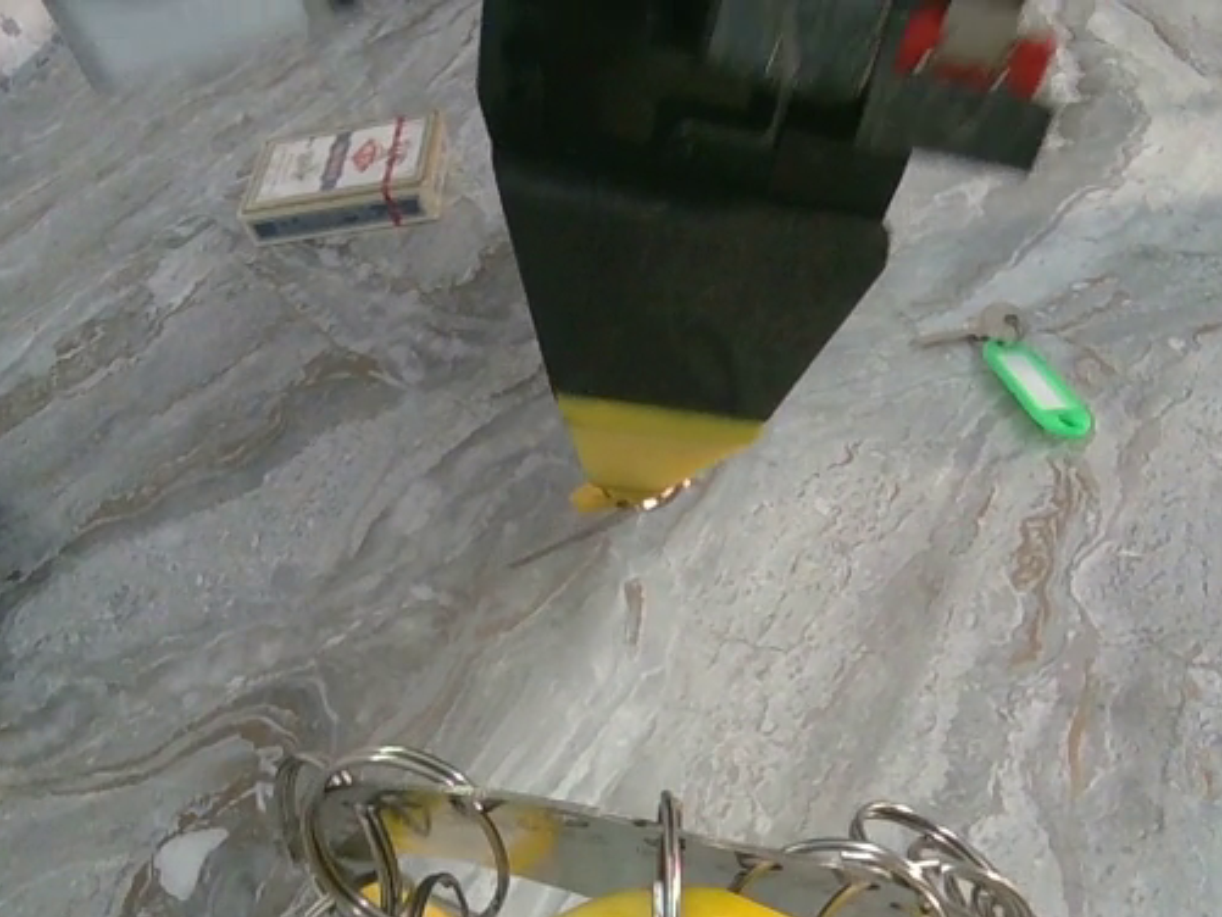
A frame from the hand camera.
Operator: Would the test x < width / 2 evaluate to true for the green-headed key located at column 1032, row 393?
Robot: no
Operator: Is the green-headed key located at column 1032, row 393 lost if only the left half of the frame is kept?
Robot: yes
